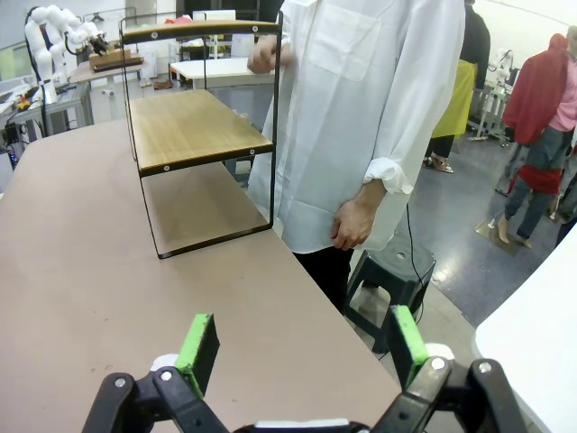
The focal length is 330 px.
Measure the white coat @ (360,134) to the black stool @ (392,274), straight line. Round it. 73 centimetres.
How much extra distance from the camera does the black stool @ (392,274) have compared with the white coat @ (360,134)? Round it. 57 centimetres.
Which lies at the greater depth: the spot at (20,238) or the spot at (489,382)? The spot at (20,238).
Which one's further back, the spot at (50,348) or the spot at (446,296)? The spot at (446,296).
The spot at (410,213) — depth? Round it. 228 centimetres.
Is the spot at (188,285) out past 65 centimetres from the camera? Return a boolean. False
From where this photo was taken, how far away is the spot at (140,344)? Round it. 37 centimetres.
What is the direct line distance between the spot at (489,382) and the spot at (188,285)? Round it. 44 centimetres.
